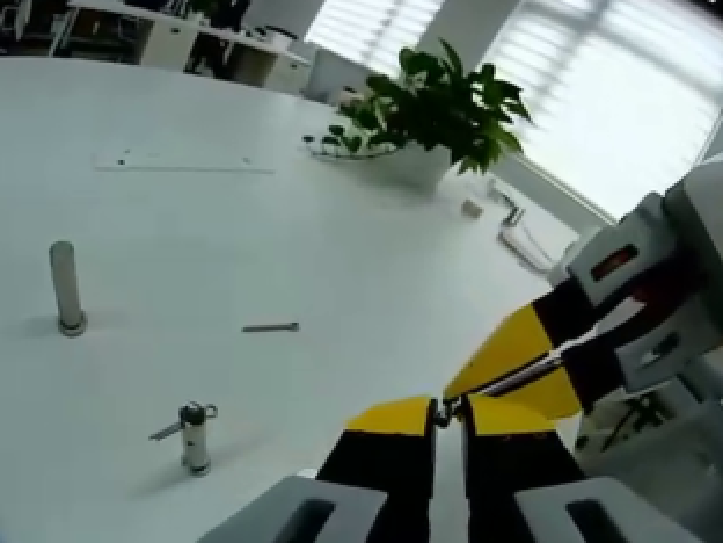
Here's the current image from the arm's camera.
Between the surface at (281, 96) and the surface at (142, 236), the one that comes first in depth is the surface at (142, 236).
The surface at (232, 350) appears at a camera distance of 26 cm.
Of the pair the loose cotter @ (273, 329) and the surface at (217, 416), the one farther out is the loose cotter @ (273, 329).
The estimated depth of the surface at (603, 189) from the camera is 189 cm.
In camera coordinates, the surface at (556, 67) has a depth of 193 cm.
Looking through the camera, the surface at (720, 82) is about 115 cm away.
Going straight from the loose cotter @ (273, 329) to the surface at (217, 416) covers 10 cm.
